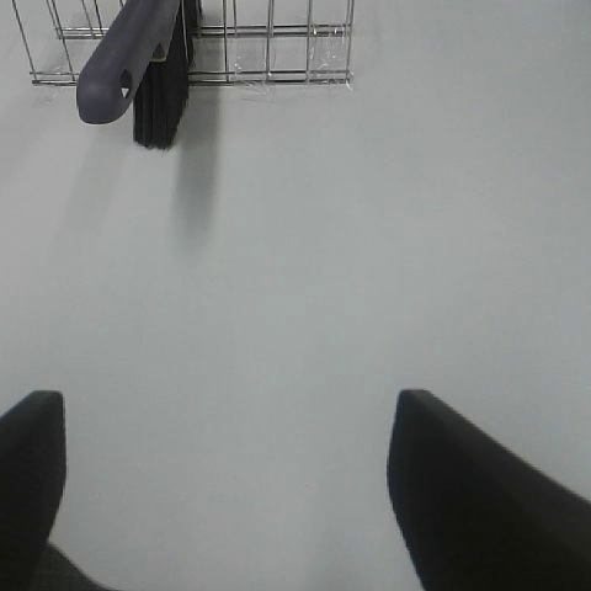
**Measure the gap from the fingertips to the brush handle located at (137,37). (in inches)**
12.6 inches

